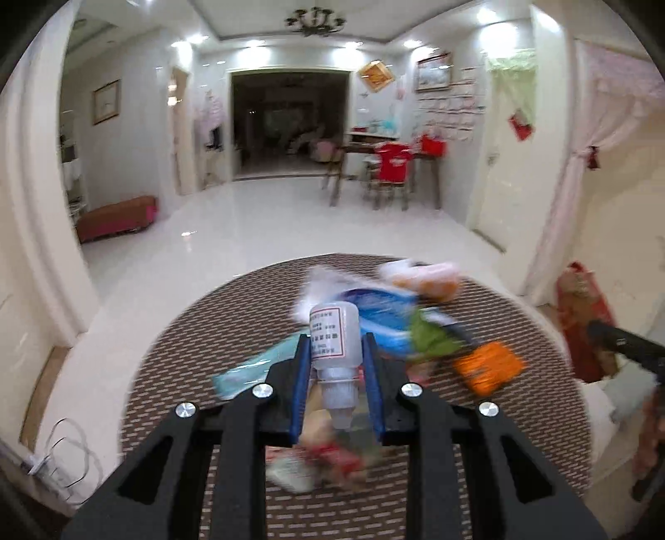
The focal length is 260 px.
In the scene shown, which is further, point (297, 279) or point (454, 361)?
point (297, 279)

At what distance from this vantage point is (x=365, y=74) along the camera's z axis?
3.446 m

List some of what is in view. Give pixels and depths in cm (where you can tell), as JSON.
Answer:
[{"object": "blue-and-white packet", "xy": [382, 312], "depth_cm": 27.1}, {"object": "red-covered chair", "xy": [393, 166], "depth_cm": 263.4}, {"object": "green scrap", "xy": [428, 335], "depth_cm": 26.4}, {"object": "red-and-white wrapper", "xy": [333, 457]}, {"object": "orange sachet", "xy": [488, 366], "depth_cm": 25.2}, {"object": "long teal packet", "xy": [254, 368], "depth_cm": 25.2}]

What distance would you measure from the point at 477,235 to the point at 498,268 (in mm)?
891

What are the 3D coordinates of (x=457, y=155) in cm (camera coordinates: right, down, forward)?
(148.6, -149.7, 260.6)

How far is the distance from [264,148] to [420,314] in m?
5.513

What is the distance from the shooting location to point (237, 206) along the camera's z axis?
296.7 centimetres

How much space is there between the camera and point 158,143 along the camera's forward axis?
2179 millimetres

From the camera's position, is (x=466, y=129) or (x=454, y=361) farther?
(x=466, y=129)

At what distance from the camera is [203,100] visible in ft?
9.791

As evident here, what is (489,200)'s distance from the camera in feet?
7.752

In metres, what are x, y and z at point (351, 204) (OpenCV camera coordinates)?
(0.203, -0.893, 3.041)

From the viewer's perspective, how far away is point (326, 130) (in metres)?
4.688

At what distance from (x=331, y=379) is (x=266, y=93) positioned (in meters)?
5.613

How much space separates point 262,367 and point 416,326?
0.171 metres

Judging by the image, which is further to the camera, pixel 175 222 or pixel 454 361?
pixel 175 222

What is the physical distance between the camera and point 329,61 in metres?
3.227

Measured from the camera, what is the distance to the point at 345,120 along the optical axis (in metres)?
3.961
